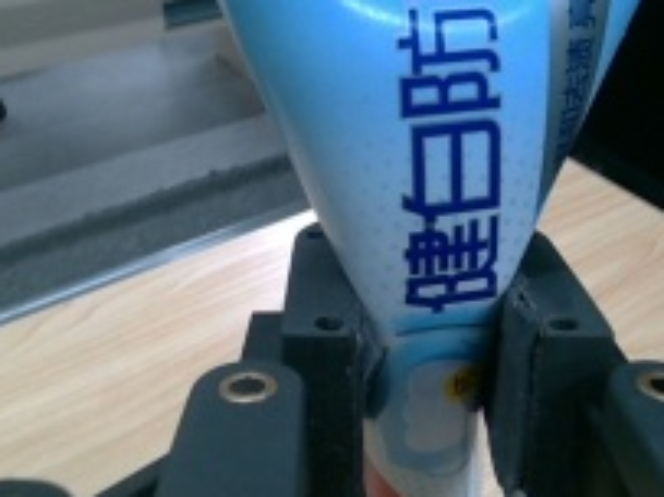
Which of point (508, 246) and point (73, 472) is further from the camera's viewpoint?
point (73, 472)

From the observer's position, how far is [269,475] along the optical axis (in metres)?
0.06

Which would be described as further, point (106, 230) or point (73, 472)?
point (106, 230)

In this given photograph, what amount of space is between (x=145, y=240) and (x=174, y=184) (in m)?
0.19

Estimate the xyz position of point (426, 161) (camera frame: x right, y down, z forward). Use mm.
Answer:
(10, -9, 76)

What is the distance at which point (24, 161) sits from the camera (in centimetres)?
174.3

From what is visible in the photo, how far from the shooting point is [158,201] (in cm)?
164.0

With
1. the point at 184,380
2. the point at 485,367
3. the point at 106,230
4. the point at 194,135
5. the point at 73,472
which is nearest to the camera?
the point at 485,367

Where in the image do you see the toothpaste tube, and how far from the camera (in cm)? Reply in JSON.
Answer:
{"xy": [436, 89], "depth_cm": 7.2}

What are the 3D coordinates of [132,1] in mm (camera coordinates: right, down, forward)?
(-412, -512, 1464)

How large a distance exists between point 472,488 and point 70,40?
4.988 ft

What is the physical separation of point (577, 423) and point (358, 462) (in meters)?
0.03

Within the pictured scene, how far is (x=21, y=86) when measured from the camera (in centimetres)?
206.8

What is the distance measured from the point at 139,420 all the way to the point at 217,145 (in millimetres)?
1467

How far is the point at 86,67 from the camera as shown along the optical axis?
2177mm

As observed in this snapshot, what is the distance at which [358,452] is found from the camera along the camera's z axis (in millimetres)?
83

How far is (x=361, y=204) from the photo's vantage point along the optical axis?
79 mm

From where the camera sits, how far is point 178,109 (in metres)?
1.96
